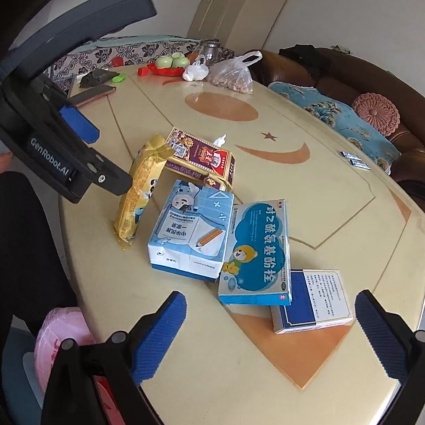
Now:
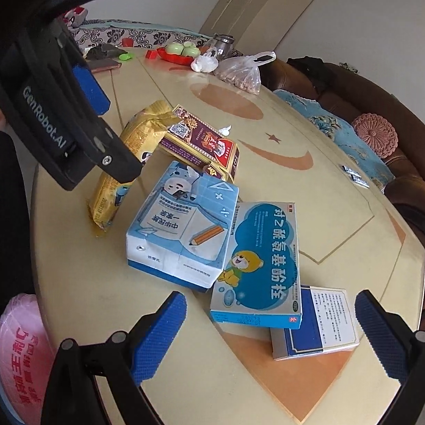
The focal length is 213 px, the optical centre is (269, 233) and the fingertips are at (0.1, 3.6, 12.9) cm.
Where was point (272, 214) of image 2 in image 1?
[264, 212]
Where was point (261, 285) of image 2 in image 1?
[256, 272]
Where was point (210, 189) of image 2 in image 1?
[209, 199]
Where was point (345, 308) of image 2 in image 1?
[338, 287]
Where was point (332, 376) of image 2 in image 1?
[330, 347]
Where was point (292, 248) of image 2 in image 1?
[280, 239]
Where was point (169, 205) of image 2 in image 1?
[177, 218]
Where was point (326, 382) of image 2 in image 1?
[325, 353]
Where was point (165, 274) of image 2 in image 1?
[181, 271]
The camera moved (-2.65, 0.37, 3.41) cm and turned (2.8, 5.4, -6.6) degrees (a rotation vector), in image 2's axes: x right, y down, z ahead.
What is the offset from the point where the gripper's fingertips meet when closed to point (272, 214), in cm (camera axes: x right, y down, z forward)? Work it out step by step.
In image 1: (264, 212)
Lens distortion: small
With the camera's turn undone = (264, 212) rotated by (-2.8, -5.4, 6.6) degrees = (246, 221)
Disparity in x = 246 − 272 = -26 px
Pixels from centre = 246 − 269 = -23 px
Depth = (focal length × move right − pixels from centre × move ahead) / disparity = (213 × (-2.65) − (-23) × 3.41) / (-26) = (-564.45 − (-78.43)) / (-26) = -486.02 / (-26) = 18.7 cm
Right of the camera = (x − centre x) × depth / focal length = (272 − 269) × 18.7 / 213 = 0.3 cm
Down from the camera = (y − centre y) × depth / focal length = (214 − 233) × 18.7 / 213 = -1.7 cm
From the fingertips = (right, down, depth) − fingertips = (0.3, -1.7, 18.7) − (0.1, 3.6, 12.9) = (0.2, -5.3, 5.8) cm
Would closing now pinch that exact spot? no
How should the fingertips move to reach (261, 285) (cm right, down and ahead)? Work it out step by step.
In image 1: (256, 272)
Lens distortion: small
With the camera's turn undone = (256, 272) rotated by (-2.8, -5.4, 6.6) degrees = (230, 280)
Disparity in x = 230 − 261 = -31 px
Pixels from centre = 230 − 269 = -39 px
Depth = (focal length × move right − pixels from centre × move ahead) / disparity = (213 × (-2.65) − (-39) × 3.41) / (-31) = (-564.45 − (-132.99)) / (-31) = -431.46 / (-31) = 13.9 cm
Right of the camera = (x − centre x) × depth / focal length = (261 − 269) × 13.9 / 213 = -0.5 cm
Down from the camera = (y − centre y) × depth / focal length = (285 − 233) × 13.9 / 213 = 3.4 cm
From the fingertips = (right, down, depth) − fingertips = (-0.5, 3.4, 13.9) − (0.1, 3.6, 12.9) = (-0.6, -0.2, 1.0) cm
Would closing now pinch that exact spot? maybe
